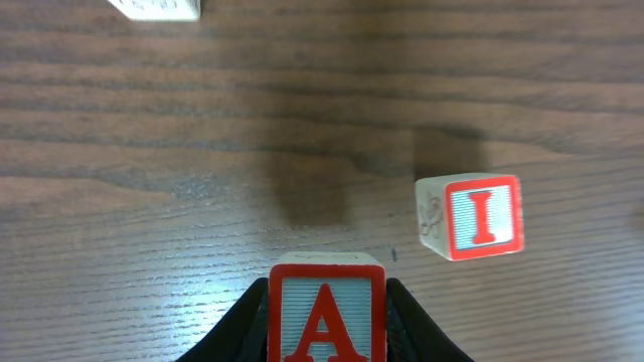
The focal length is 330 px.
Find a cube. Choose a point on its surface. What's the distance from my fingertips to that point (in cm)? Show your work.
Where the fingertips would meet: at (320, 296), depth ≈ 9.5 cm
Cube: at (468, 202), depth ≈ 12.3 cm
Ahead = object depth − fingertip depth = 12.3 − 9.5 = 2.8 cm
Right of the fingertips ≈ 5.5 cm
Down from the fingertips ≈ -2.6 cm
Distance = √(ahead² + right² + down²) = √(2.8² + 5.5² + (-2.6)²) = 6.7 cm
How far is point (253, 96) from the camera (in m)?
0.14
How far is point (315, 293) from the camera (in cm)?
8.2
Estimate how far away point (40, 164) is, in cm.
13.5
